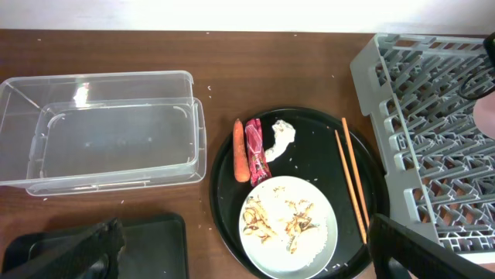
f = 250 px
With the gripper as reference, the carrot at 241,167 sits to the left.
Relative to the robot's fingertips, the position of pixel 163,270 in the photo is lower.
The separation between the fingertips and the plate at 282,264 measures 16.1 inches.
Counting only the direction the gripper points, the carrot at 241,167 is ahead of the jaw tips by 13.6 inches.
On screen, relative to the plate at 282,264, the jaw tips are higher.
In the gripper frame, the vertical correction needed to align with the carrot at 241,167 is 7.5 inches down.
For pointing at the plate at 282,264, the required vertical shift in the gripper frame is down.
